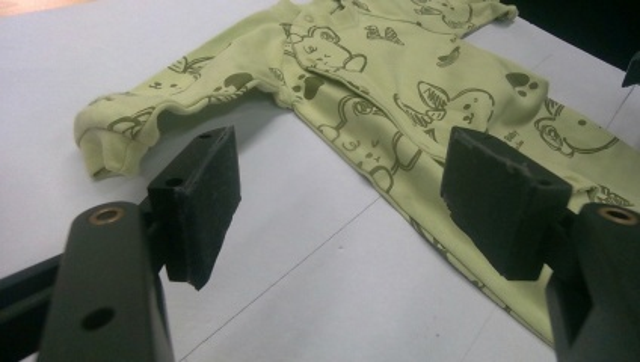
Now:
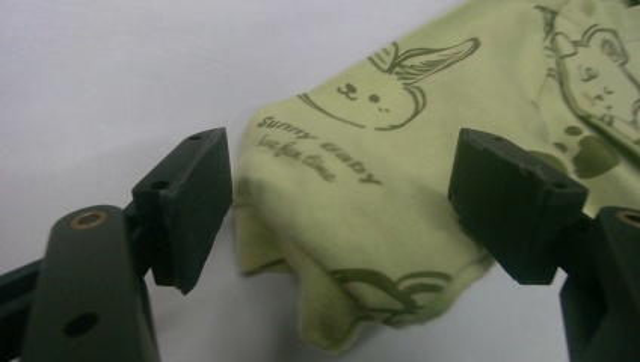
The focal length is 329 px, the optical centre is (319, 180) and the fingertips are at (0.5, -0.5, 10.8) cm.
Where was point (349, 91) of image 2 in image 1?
[156, 85]
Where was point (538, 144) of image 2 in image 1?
[275, 86]
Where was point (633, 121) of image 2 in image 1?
[343, 66]
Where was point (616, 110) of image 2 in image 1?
[330, 63]
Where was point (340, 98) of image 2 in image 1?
[151, 89]
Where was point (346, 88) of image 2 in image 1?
[154, 84]
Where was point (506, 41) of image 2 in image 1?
[254, 43]
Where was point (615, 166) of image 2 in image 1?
[320, 86]
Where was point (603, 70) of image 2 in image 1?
[321, 46]
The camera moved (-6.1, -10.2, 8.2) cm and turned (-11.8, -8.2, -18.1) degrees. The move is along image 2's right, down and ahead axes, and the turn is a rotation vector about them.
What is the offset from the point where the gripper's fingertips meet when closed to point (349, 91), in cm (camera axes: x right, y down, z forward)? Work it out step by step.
Match in image 1: (156, 85)
Lens distortion: small
Corrected for the turn = (156, 85) rotated by (11.8, 8.2, 18.1) degrees = (247, -28)
Shift in y = -28 − 91 = -119 px
Pixels from centre = -28 − 180 = -208 px
Depth = (focal length × move down − pixels from centre × move ahead) ÷ shift = (329 × (-10.2) − (-208) × 8.2) ÷ (-119) = (-3355.8 − (-1705.6)) ÷ (-119) = -1650.2 ÷ (-119) = 13.9 cm
Right of the camera = (x − centre x) × depth ÷ focal length = (349 − 319) × 13.9 ÷ 329 = 1.3 cm
Down from the camera = (y − centre y) × depth ÷ focal length = (91 − 180) × 13.9 ÷ 329 = -3.8 cm
From the fingertips = (right, down, depth) − fingertips = (1.3, -3.8, 13.9) − (0.5, -0.5, 10.8) = (0.8, -3.3, 3.1) cm
Would closing now pinch that exact spot? no
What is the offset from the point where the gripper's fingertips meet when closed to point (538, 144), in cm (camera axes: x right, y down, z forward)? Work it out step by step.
Match in image 1: (275, 86)
Lens distortion: small
Corrected for the turn = (275, 86) rotated by (11.8, 8.2, 18.1) degrees = (365, 6)
Shift in x = 365 − 538 = -173 px
Pixels from centre = 365 − 319 = 46 px
Depth = (focal length × move right − pixels from centre × move ahead) ÷ shift = (329 × (-6.1) − 46 × 8.2) ÷ (-173) = (-2006.9 − 377.2) ÷ (-173) = -2384.1 ÷ (-173) = 13.8 cm
Right of the camera = (x − centre x) × depth ÷ focal length = (538 − 319) × 13.8 ÷ 329 = 9.2 cm
Down from the camera = (y − centre y) × depth ÷ focal length = (144 − 180) × 13.8 ÷ 329 = -1.5 cm
From the fingertips = (right, down, depth) − fingertips = (9.2, -1.5, 13.8) − (0.5, -0.5, 10.8) = (8.7, -1.0, 3.0) cm
Would closing now pinch that exact spot? no
